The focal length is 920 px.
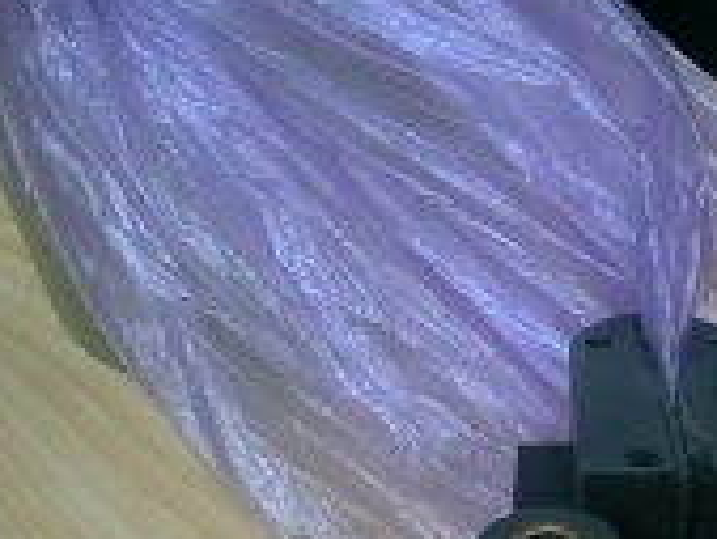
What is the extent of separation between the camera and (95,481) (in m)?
0.285

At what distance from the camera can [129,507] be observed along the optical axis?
0.276m

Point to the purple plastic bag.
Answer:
(375, 171)

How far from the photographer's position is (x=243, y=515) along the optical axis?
0.270 metres

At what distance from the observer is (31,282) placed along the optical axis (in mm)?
367

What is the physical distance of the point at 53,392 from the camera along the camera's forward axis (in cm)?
31.6
